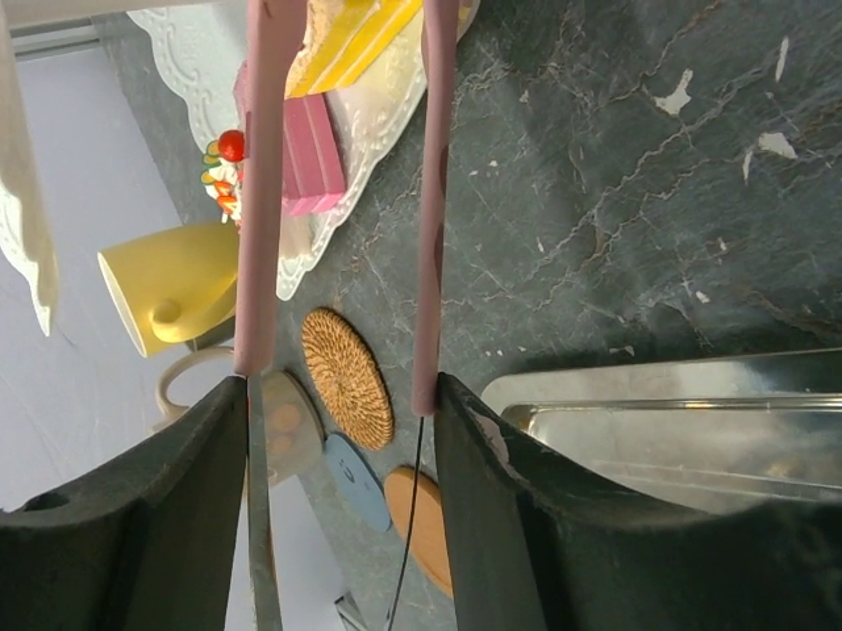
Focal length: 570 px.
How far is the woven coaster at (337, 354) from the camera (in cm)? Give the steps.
Actual size ≈ 9.7 cm
Edge pixels: (313, 311), (381, 447)
Size in pixels = √((381 − 313)² + (447 − 311)²) = 152 px
Depth = focal length × actual size / size in pixels = 570 × 9.7 / 152 = 36.4 cm
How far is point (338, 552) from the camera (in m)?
0.58
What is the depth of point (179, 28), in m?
0.34
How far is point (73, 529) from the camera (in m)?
0.05
